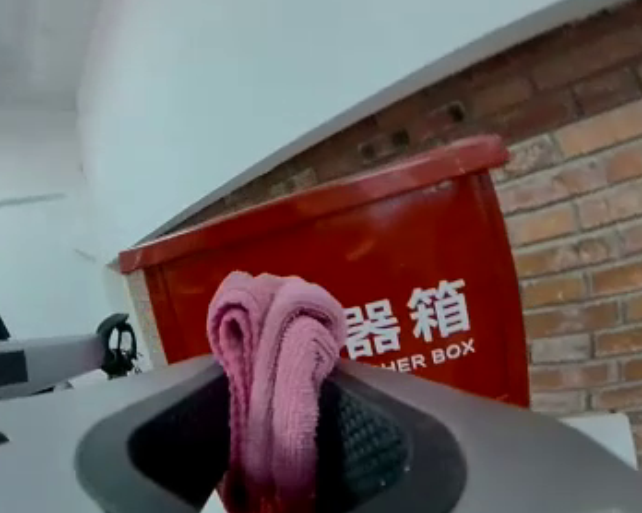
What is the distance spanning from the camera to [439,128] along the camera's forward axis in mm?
487

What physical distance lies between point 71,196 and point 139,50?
1550mm

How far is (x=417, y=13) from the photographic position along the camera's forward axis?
32.1cm

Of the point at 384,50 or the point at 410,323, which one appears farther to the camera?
the point at 384,50

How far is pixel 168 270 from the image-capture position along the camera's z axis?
0.236 meters

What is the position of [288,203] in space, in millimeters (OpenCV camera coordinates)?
(-24, -40, 207)

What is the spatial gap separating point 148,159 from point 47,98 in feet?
6.437

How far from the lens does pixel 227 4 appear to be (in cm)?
50.3

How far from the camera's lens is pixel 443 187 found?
201 mm

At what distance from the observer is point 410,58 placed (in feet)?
1.162

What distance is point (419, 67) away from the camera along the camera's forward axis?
1.156 feet

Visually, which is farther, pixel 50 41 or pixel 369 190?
pixel 50 41

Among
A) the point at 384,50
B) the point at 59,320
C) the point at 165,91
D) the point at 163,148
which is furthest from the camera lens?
the point at 59,320

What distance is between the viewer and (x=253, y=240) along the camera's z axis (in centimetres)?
22.3

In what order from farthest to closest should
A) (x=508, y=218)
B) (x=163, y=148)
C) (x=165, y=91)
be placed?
(x=163, y=148) → (x=165, y=91) → (x=508, y=218)

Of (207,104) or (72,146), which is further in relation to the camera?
(72,146)

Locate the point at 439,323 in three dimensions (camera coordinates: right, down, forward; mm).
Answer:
(94, 54, 217)

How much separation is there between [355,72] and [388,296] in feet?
1.273

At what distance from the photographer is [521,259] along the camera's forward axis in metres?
0.468

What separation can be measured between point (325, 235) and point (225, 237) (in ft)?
0.264

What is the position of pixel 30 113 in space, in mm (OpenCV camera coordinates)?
(-2412, -1134, 1373)

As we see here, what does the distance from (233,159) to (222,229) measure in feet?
1.649

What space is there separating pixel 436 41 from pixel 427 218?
0.315m
